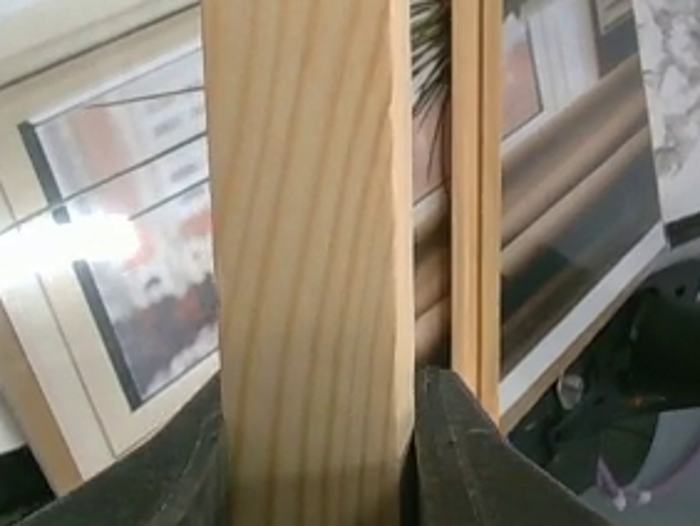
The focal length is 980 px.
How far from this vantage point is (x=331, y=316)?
10.4 cm

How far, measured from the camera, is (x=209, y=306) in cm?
34.0

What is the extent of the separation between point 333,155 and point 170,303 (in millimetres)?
235

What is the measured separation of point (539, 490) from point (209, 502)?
3.2 cm

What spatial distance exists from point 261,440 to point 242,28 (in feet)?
0.143

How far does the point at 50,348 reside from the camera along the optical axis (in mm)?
297

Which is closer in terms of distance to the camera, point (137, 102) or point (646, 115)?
point (137, 102)

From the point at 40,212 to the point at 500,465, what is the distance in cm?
22.2

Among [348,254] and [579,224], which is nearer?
[348,254]

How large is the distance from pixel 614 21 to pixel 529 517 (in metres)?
0.486

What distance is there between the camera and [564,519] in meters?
0.084

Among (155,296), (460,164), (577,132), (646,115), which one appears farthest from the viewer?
(646,115)

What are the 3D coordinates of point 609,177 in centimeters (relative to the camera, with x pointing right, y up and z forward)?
(14.7, 4.8, 54.5)

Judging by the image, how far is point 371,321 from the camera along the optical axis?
0.342 ft

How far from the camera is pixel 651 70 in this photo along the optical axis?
1.921 ft

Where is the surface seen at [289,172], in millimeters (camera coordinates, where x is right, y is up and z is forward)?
(-6, 9, 103)

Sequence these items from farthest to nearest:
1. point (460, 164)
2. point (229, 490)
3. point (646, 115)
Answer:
point (646, 115)
point (460, 164)
point (229, 490)

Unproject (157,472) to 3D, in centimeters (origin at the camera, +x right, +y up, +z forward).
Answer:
(-1.9, -2.1, 9.8)

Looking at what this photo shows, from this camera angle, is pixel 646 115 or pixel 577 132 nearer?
pixel 577 132

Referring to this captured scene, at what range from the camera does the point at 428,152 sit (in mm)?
419

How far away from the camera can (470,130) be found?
419 mm

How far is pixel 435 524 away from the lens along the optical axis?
8.3cm
